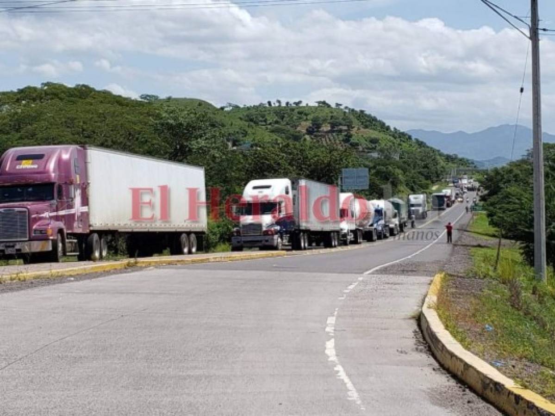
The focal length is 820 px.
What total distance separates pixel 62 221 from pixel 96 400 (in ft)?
67.9

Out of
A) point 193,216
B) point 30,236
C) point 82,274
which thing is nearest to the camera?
point 82,274

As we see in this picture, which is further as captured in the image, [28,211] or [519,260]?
[519,260]

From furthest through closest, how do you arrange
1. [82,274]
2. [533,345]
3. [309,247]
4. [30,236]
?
[309,247] > [30,236] > [82,274] > [533,345]

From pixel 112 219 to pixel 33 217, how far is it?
495cm

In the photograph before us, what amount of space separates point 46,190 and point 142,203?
712 cm

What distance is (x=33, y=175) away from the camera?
27500mm

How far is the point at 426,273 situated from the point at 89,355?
16.3 metres

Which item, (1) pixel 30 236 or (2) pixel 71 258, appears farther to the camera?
(2) pixel 71 258

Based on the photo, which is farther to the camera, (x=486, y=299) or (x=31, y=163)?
(x=31, y=163)

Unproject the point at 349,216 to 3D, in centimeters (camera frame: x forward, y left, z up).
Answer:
(5975, -523, -62)

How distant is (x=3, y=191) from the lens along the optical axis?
27.8 m

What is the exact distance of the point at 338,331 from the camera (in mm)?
12680

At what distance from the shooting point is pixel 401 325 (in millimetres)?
13477

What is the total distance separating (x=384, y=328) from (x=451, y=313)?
1502mm

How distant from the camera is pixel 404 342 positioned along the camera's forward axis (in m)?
11.8

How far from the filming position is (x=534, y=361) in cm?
1019

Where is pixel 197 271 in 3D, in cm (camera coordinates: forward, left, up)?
(2416, 236, -186)

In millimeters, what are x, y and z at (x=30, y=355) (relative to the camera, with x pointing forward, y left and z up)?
(10102, 3039, -1816)

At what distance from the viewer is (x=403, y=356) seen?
420 inches

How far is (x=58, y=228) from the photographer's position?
27.3 m

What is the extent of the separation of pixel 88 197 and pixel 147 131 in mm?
48622

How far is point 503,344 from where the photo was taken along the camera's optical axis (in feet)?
37.2
